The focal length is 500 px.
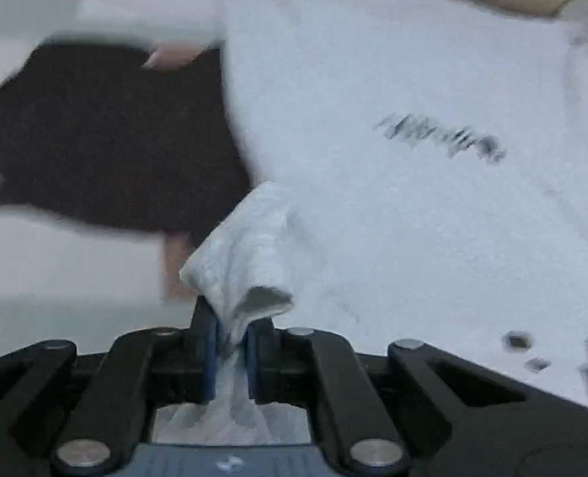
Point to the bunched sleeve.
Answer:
(247, 241)

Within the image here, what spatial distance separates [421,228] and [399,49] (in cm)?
20.7

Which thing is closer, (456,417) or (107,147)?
(456,417)

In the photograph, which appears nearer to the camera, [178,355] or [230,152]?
[178,355]

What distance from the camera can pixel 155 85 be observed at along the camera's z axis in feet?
1.08

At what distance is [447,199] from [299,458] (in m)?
0.32

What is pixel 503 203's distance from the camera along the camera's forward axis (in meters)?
0.39

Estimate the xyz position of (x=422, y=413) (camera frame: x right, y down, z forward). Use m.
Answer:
(0.023, 0.031, 0.083)

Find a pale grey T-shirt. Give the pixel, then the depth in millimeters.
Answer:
(421, 181), 362 millimeters

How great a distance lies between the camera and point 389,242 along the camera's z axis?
0.32 m

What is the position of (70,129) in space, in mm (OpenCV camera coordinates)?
(-140, -68, 289)

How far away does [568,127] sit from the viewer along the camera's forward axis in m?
0.51

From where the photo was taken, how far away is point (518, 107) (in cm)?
48.2

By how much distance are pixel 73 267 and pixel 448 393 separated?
21.9 centimetres

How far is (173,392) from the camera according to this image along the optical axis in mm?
101

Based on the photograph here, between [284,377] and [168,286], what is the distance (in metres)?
0.17

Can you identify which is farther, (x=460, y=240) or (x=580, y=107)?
(x=580, y=107)

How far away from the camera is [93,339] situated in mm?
232

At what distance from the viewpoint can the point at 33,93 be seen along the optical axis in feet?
0.96
